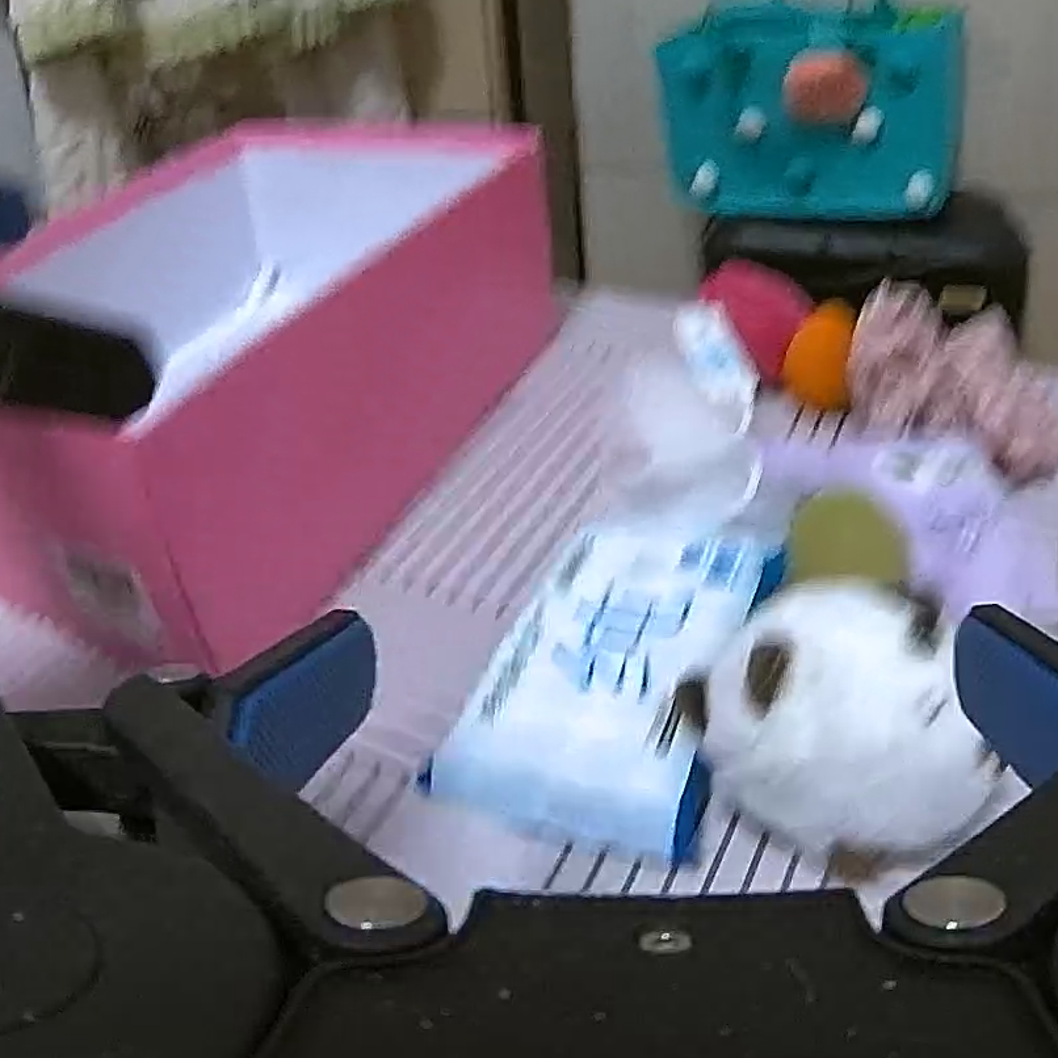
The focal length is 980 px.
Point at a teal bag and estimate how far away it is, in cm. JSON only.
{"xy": [797, 109], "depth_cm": 90.1}
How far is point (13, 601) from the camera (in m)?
0.32
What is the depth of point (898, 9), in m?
1.01
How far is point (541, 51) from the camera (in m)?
1.35
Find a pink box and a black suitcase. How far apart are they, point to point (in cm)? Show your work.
Pink box: pixel (331, 299), depth ≈ 32.5 cm
Black suitcase: pixel (965, 252), depth ≈ 93.9 cm
Difference across the image ≈ 43.2 cm
Depth difference = 93.9 − 32.5 = 61.4 cm
Distance = √(difference across the image² + depth difference²) = √(43.2² + 61.4²) = 75.1 cm
